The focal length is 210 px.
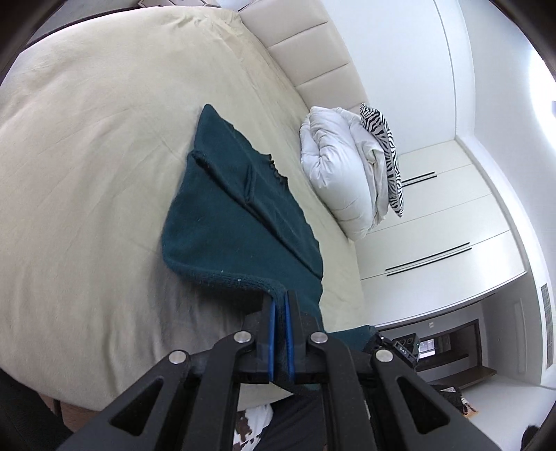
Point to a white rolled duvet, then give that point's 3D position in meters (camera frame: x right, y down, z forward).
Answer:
(336, 166), at (0.229, -0.288, 0.775)

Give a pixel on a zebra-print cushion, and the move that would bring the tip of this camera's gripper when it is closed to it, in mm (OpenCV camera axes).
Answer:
(389, 156), offset (496, -409, 673)

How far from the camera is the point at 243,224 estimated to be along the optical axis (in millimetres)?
338

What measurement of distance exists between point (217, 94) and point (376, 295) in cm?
200.9

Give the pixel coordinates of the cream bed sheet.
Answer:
(87, 156)

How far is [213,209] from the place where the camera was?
0.28 metres

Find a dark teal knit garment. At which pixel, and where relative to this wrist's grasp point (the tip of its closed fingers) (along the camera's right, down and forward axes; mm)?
(236, 215), offset (-65, -73, 196)

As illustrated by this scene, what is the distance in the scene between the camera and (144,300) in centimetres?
16.2

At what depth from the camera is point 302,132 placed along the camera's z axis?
1062 millimetres

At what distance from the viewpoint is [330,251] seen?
2.672 feet

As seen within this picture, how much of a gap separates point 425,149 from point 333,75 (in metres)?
1.63

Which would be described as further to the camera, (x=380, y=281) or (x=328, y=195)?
(x=380, y=281)

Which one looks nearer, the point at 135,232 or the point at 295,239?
the point at 135,232

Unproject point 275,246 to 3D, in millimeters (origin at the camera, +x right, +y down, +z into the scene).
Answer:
(-5, 12, 425)

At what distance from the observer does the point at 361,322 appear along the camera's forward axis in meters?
1.05

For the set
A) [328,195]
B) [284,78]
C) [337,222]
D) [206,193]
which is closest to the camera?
[206,193]

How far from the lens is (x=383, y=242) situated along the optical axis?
6.542 ft

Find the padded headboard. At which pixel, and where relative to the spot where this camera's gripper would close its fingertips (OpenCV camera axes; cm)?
(312,59), offset (28.0, -150.4, 110.7)

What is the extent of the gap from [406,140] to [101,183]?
2.84 m

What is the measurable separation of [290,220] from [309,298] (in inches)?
7.71

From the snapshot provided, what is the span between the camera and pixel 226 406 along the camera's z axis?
0.149 feet

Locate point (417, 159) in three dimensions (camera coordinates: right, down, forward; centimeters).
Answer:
(175.0, -101.1, 210.8)
